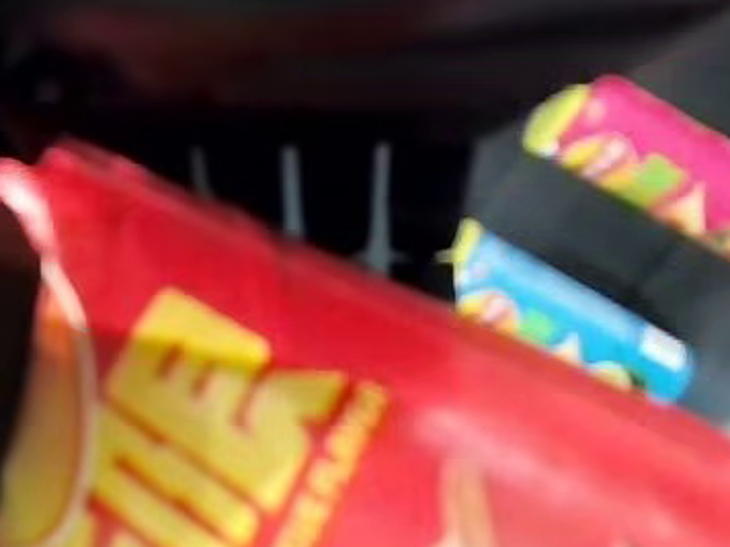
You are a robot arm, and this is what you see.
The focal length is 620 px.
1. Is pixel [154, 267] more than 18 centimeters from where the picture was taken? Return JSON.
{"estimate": false}
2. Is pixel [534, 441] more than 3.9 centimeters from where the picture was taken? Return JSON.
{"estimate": true}
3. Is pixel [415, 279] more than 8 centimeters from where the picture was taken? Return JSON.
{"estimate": true}
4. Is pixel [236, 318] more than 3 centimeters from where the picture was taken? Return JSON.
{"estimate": true}
